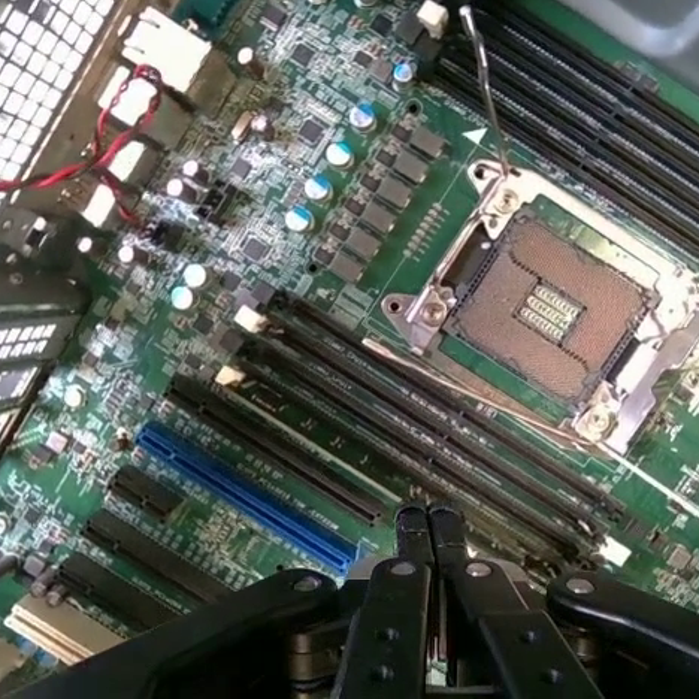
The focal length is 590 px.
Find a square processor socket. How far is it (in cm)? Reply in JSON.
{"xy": [548, 309], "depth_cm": 20.8}
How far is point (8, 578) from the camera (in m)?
0.224
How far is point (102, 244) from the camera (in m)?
0.211
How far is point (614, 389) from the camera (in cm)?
20.8
